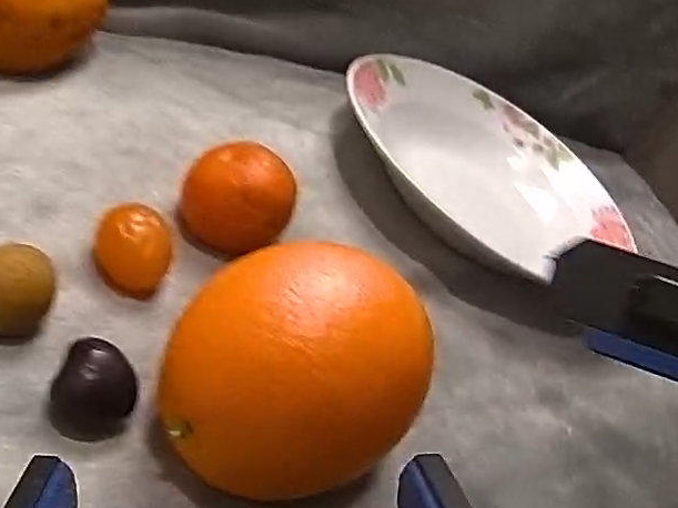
If the camera pans right, does the white floral-rimmed plate at (477, 178) leave the frame later or earlier than whatever is at the centre right now? -> later
If the camera were focused on the big smooth orange at (296, 368), would switching to the mandarin at (239, 196) mean focusing farther away? -> yes
If the photo were flipped vertically, which side would the white floral-rimmed plate at (477, 178) be on, right or left? -> right
